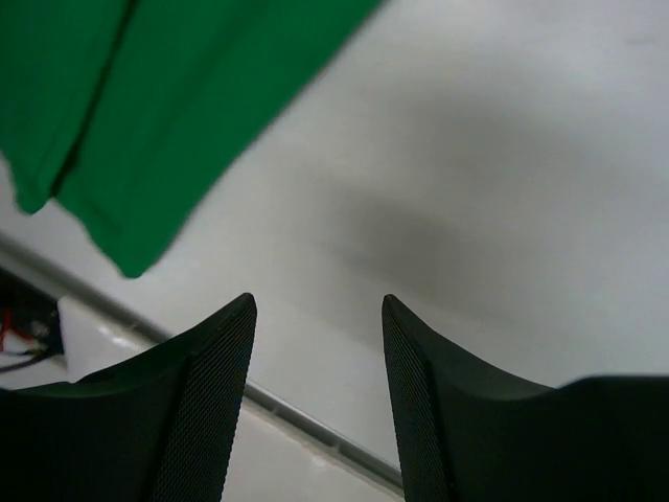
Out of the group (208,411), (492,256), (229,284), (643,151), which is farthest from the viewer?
(229,284)

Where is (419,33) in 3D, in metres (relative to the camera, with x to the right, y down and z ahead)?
(0.033, -0.087, 0.158)

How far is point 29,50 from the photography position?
23.0 cm

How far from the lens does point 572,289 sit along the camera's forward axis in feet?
0.622

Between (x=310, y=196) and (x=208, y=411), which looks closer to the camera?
(x=208, y=411)

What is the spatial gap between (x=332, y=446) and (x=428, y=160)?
0.248 m

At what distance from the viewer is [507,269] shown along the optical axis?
7.73 inches

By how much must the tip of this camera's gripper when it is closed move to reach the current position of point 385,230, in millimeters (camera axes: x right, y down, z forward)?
(32, -30, 60)

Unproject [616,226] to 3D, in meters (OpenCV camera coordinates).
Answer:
(0.118, -0.013, 0.169)

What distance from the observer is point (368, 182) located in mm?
199

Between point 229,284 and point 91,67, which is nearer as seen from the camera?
point 91,67

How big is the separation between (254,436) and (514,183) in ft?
0.988

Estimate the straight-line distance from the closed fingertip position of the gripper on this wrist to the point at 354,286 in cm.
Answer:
8.8

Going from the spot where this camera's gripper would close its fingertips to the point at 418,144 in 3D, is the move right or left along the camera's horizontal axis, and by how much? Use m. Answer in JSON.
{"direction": "right", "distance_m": 0.043}

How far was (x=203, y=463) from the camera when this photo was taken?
0.090 metres

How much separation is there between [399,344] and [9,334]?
48.0cm

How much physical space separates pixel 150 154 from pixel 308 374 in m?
0.178

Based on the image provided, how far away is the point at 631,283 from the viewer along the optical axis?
179mm

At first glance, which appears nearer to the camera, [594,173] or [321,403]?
[594,173]

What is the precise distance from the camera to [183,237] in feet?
0.875

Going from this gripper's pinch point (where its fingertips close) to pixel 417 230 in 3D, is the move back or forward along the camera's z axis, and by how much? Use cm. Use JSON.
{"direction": "forward", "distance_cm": 5.3}

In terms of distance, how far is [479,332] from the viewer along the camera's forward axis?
0.220 meters

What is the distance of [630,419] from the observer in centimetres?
3.1

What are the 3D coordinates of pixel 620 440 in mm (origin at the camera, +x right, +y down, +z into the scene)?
(22, 14, 31)

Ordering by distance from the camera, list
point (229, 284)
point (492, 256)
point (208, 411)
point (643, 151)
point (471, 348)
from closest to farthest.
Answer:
point (208, 411) → point (643, 151) → point (492, 256) → point (471, 348) → point (229, 284)

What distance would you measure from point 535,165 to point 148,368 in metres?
0.160

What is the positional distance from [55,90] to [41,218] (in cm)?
12.0
